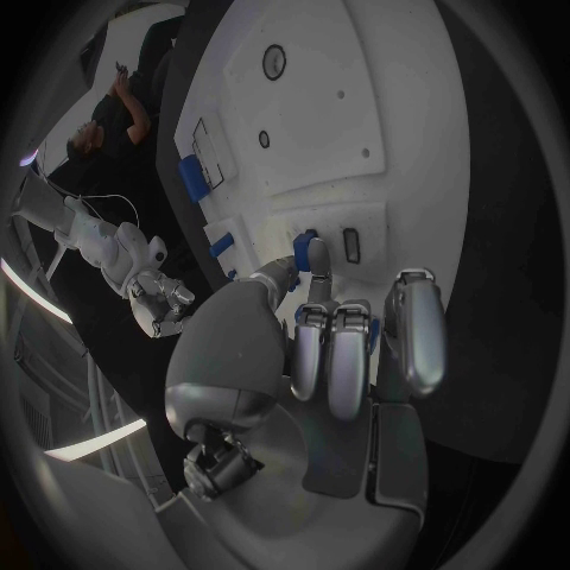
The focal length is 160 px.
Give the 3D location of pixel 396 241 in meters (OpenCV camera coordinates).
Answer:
(0.073, -0.025, 0.091)

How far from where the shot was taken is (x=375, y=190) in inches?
3.30

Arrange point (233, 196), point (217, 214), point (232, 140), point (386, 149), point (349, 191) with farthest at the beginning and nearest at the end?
point (217, 214)
point (233, 196)
point (232, 140)
point (349, 191)
point (386, 149)

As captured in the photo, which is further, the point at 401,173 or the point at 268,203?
the point at 268,203

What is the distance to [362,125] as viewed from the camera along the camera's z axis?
62 millimetres

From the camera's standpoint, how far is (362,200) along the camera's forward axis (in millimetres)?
93

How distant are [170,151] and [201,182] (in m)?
0.222

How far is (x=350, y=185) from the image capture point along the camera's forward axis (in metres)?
0.094

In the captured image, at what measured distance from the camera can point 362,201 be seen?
3.62 inches

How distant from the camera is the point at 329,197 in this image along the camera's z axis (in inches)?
4.28

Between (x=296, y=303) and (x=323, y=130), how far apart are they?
6.99 inches

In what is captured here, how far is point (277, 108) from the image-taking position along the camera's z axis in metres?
0.085

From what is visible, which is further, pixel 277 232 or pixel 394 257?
pixel 277 232

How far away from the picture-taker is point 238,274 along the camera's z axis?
0.940 ft

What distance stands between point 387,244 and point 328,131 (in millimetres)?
70

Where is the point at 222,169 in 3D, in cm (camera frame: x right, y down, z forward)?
(-7.0, -10.4, 14.8)

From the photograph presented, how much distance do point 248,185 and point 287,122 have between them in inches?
3.39

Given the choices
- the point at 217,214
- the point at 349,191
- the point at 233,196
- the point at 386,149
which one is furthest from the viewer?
the point at 217,214

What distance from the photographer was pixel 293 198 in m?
0.132

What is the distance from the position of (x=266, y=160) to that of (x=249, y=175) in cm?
4.2

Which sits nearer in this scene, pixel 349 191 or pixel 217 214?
pixel 349 191

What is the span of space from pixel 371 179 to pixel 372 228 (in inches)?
0.98

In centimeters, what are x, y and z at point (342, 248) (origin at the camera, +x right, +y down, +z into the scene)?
(4.3, -2.4, 11.6)
